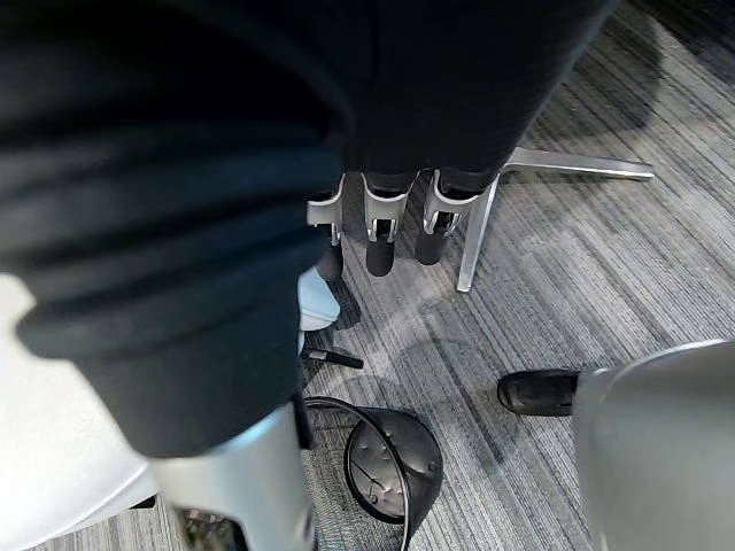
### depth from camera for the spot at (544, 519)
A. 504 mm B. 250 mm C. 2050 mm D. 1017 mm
A

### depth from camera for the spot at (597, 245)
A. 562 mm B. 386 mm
A

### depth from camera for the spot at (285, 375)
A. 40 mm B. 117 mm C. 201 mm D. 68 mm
D

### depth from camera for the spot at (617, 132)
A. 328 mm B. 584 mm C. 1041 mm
B

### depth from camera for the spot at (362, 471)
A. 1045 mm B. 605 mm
B

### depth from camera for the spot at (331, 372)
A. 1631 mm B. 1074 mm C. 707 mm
C

